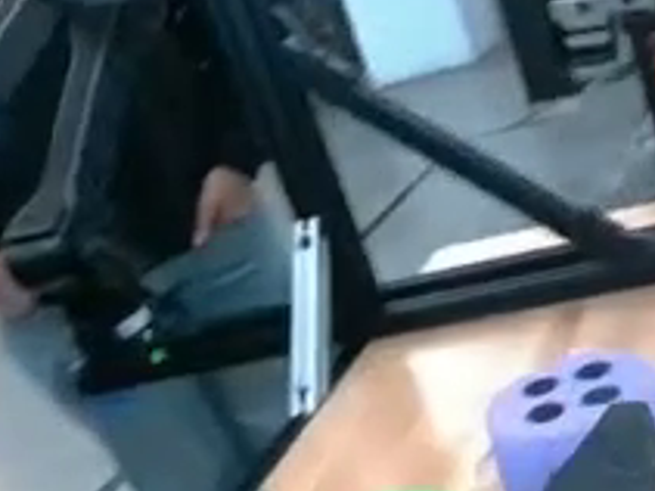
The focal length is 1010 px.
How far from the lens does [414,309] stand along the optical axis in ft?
2.593

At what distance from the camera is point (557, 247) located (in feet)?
2.544

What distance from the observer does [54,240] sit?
0.889 metres

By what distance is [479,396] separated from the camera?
64.1 cm

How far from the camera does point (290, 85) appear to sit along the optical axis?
0.751m

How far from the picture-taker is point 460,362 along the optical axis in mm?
704

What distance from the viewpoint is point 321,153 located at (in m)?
0.765

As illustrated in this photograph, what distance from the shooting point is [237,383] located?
0.847 metres

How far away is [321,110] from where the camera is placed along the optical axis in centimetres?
76.0
